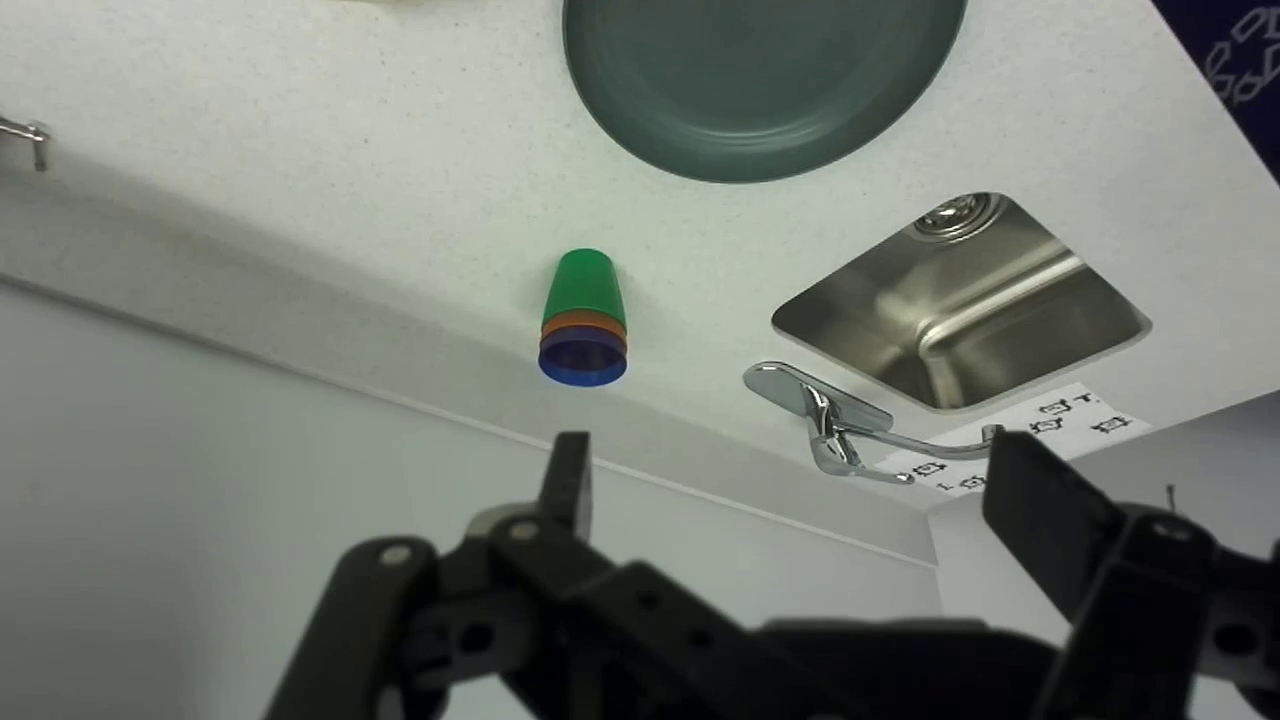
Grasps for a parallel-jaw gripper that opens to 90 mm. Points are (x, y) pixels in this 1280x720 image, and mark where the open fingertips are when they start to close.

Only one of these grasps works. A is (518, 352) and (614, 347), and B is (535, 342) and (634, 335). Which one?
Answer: B

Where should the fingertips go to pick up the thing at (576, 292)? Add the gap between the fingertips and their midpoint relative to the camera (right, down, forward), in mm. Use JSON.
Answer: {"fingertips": [[533, 335], [635, 341]], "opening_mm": 90, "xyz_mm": [-53, -22, 654]}

